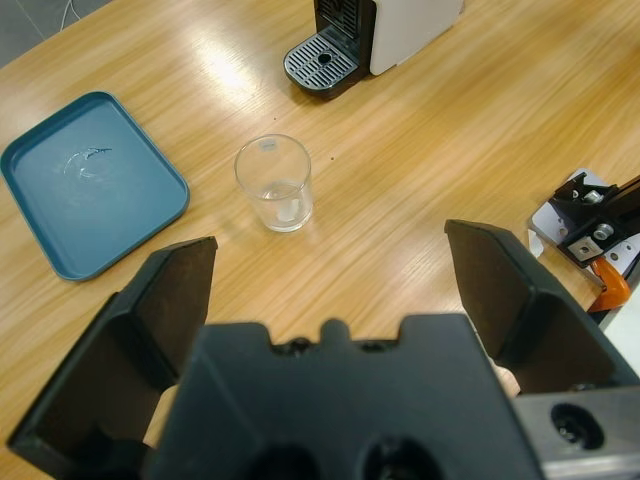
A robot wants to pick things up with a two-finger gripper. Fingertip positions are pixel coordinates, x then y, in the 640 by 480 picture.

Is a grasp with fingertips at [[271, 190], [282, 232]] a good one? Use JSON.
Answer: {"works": true}

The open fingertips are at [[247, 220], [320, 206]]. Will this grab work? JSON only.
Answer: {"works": false, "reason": "slips"}

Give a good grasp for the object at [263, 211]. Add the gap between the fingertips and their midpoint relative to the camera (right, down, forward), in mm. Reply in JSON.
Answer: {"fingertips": [[244, 218], [324, 196]], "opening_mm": 86, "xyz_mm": [-44, -54, 309]}

